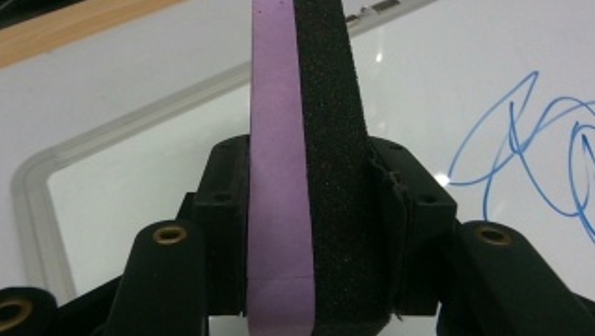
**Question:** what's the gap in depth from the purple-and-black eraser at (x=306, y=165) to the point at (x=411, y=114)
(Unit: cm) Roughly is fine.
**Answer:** 13 cm.

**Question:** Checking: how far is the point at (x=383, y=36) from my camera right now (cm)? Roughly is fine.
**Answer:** 26 cm.

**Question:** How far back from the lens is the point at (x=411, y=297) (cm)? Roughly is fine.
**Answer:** 8 cm.

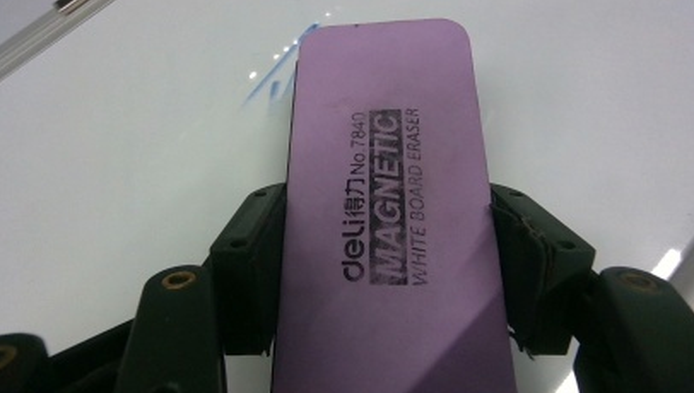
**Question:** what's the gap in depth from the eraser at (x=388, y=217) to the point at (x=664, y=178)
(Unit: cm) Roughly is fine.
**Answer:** 3 cm.

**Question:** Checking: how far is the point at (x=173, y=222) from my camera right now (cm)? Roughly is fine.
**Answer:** 13 cm.

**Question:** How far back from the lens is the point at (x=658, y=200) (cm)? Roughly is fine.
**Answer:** 11 cm.

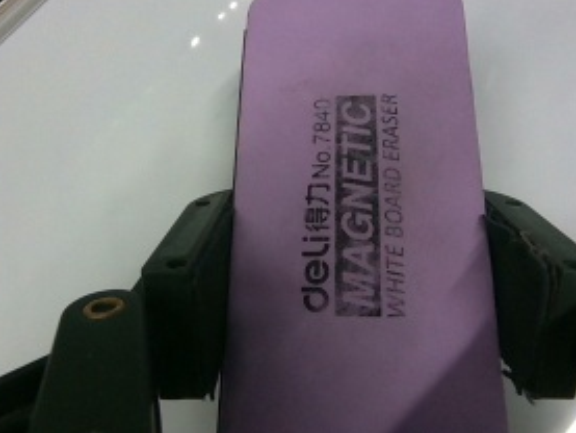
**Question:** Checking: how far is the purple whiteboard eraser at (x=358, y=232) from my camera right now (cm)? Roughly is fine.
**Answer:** 8 cm.

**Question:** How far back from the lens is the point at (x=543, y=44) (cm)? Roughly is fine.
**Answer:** 12 cm.

